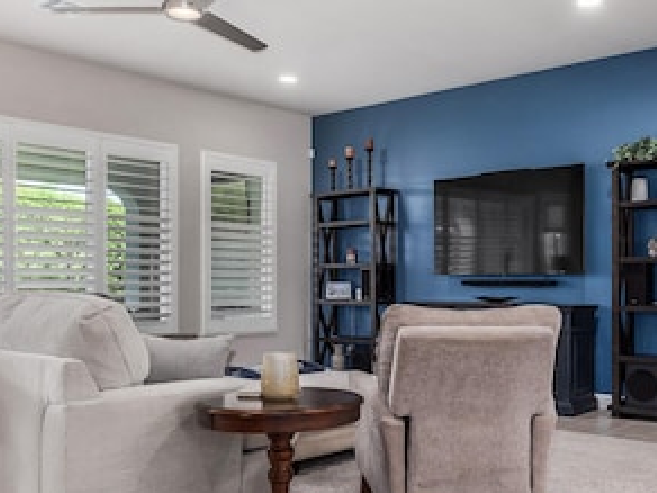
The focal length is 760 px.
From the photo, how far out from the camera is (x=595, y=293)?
6096mm

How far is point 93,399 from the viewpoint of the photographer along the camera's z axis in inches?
109

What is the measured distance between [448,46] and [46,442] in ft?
14.2

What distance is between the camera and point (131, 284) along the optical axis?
22.3 feet

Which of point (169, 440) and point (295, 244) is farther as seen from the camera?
point (295, 244)

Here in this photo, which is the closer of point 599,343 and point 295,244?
point 599,343

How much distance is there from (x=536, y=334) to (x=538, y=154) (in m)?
4.09

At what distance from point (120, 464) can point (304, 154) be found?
587 cm

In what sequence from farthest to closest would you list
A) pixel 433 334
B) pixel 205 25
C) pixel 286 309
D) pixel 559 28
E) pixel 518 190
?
pixel 286 309
pixel 518 190
pixel 559 28
pixel 205 25
pixel 433 334

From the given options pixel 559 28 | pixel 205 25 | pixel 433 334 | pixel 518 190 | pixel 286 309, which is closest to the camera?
pixel 433 334

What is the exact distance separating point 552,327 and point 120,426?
5.39 feet

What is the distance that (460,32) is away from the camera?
5614mm

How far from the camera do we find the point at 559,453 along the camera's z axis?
4308 mm

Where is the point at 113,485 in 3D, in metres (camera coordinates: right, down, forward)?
(-0.75, 0.85, 2.79)

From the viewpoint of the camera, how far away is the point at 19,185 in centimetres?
622

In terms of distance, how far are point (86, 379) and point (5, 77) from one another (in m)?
4.13

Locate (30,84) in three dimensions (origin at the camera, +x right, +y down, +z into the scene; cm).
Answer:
(-227, -124, 632)

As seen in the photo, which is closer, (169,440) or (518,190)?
(169,440)

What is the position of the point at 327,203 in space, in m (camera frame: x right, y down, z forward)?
(0.02, -0.44, 8.20)

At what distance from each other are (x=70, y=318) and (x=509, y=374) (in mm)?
1645

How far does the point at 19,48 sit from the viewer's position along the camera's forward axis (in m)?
6.26

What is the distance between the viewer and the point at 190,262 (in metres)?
7.25

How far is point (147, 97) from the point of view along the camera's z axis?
7.02m
